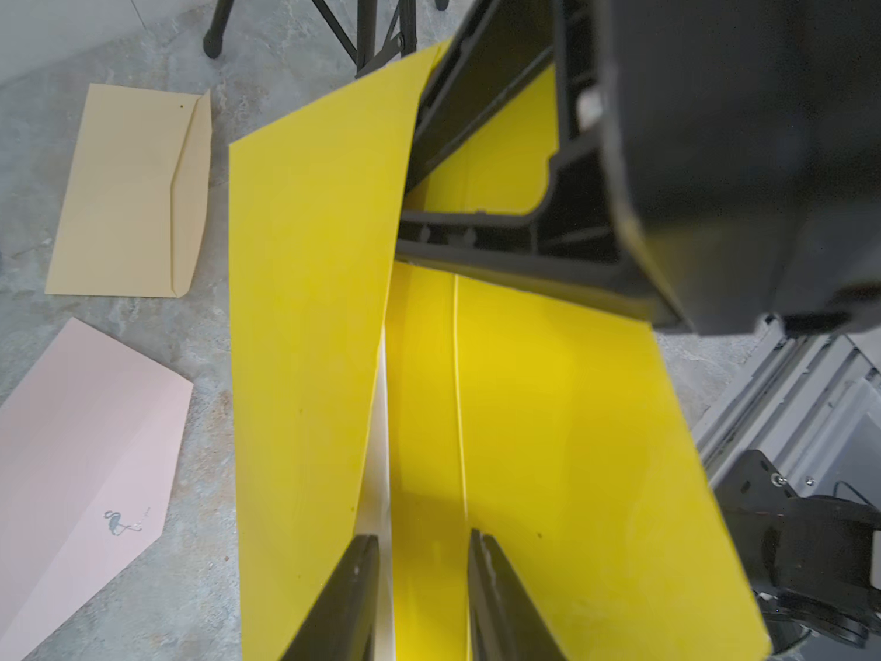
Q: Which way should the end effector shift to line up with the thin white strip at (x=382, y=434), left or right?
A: left
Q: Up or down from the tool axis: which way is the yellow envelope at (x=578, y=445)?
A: up
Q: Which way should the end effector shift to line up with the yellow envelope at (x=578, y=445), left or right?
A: right
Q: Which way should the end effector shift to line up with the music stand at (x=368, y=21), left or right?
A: left
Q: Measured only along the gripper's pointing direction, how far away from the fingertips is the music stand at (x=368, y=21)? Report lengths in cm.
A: 39.2
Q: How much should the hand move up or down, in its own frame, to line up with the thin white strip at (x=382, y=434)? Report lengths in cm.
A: up: 1.2
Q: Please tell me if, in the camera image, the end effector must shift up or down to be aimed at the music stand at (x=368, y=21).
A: up
